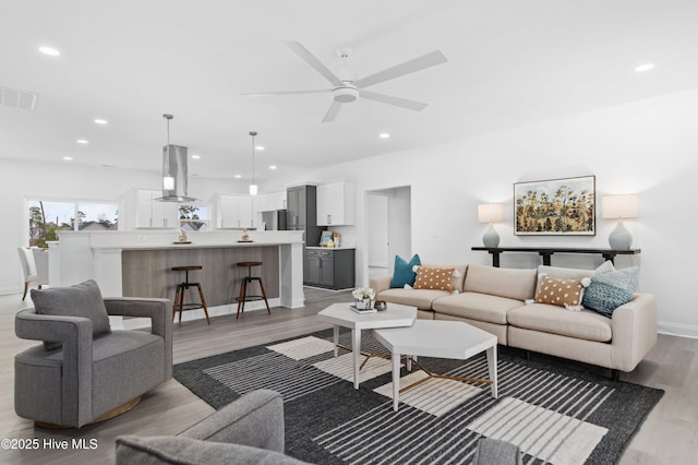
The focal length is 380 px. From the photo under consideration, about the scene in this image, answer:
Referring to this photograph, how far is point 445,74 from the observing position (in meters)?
3.62

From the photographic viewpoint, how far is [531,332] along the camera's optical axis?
330 centimetres

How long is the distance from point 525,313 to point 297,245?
3.56 metres

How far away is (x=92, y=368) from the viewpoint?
85.0 inches

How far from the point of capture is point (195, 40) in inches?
116

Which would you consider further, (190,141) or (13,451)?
(190,141)

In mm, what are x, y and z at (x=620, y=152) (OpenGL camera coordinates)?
(3271, 967, -4531)

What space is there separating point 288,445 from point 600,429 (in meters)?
1.80

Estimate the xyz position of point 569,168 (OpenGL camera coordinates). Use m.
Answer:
(2.89, 0.84, -4.92)

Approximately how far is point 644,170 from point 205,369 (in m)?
5.15

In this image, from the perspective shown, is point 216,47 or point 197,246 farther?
point 197,246

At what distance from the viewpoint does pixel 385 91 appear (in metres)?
4.06

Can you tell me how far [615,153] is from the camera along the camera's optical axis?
4.56 m

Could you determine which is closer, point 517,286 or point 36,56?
point 36,56

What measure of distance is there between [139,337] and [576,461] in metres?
2.72

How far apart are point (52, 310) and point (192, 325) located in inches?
101

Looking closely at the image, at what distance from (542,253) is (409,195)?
377 cm

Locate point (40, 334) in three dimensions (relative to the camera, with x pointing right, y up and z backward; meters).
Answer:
(-1.76, -0.58, -2.15)

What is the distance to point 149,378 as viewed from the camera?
2.55m

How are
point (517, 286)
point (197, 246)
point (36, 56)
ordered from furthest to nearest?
point (197, 246)
point (517, 286)
point (36, 56)

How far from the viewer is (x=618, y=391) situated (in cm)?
271

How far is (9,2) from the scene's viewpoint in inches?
95.7

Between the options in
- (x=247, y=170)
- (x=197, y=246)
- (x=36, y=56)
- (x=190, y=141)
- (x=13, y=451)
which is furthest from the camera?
(x=247, y=170)
